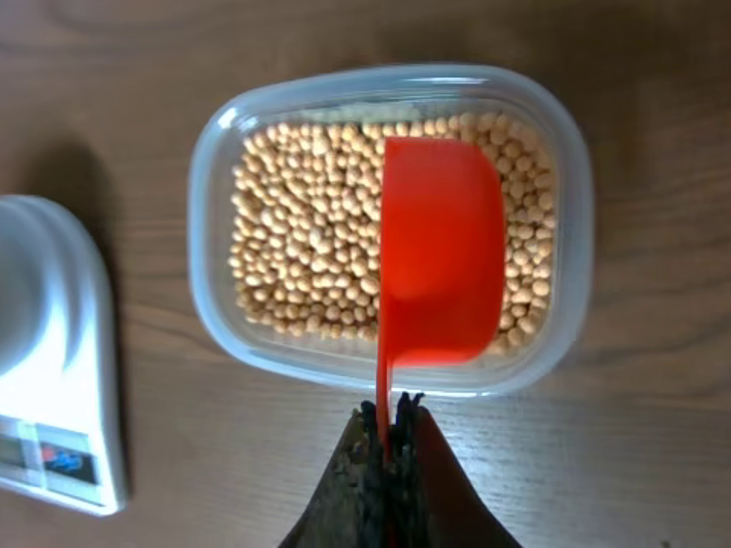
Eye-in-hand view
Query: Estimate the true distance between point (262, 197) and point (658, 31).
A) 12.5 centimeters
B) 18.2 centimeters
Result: B
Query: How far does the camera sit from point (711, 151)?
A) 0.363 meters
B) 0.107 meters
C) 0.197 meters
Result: C
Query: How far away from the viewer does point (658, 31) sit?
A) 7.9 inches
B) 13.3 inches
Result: A
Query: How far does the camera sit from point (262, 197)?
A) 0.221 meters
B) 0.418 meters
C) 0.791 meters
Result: A
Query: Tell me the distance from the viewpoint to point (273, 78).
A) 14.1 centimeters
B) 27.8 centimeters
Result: B
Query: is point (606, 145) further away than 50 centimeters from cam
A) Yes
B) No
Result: B
